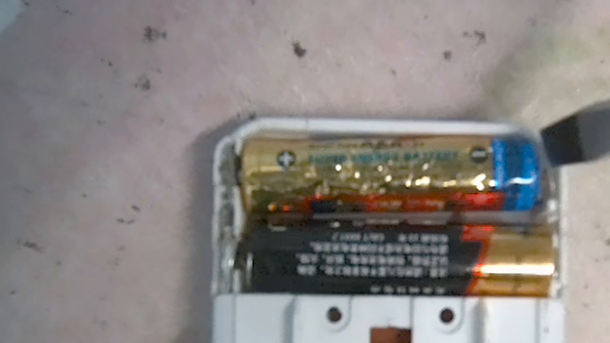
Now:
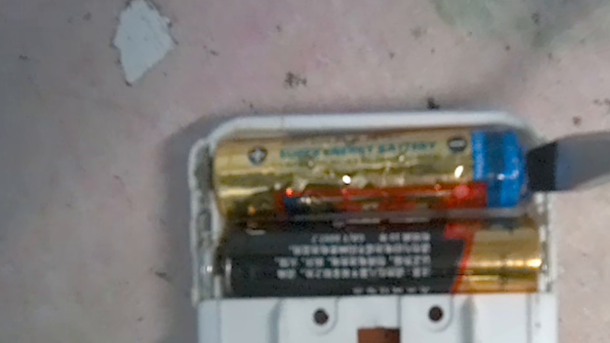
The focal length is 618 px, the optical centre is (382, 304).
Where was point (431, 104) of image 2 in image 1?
[298, 50]
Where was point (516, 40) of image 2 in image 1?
out of view
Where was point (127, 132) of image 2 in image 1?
out of view
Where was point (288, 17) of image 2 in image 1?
out of view
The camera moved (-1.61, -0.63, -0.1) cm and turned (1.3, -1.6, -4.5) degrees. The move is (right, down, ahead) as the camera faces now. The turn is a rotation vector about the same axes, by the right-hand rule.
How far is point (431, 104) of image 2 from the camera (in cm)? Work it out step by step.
In image 1: (298, 50)
Lens distortion: small, but non-square pixels can throw off triangulation
Depth ≈ 10.3 cm
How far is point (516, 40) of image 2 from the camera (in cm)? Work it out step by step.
In image 1: out of view, so can't triangulate
Depth ≈ 10.4 cm
